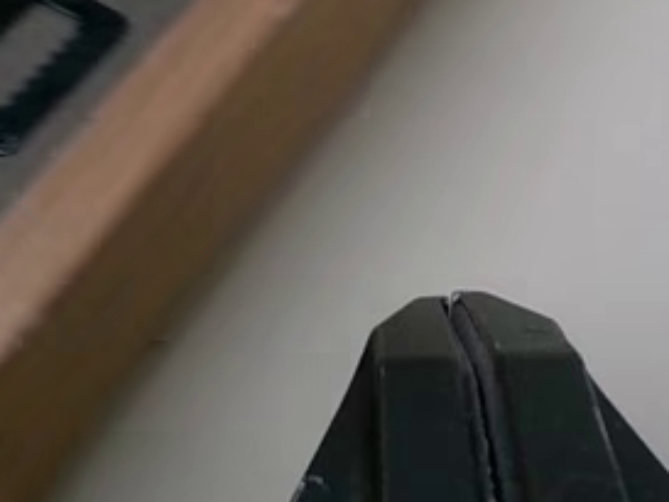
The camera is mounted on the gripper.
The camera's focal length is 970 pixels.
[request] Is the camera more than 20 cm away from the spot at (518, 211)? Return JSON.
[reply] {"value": false}
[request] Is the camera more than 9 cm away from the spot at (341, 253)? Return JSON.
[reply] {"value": true}
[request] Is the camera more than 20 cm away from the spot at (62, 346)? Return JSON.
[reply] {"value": false}
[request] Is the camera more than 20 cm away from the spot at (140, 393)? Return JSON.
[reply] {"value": false}
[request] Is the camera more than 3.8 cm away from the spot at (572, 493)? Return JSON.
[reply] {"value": true}
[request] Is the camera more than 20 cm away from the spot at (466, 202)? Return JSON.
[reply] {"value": false}
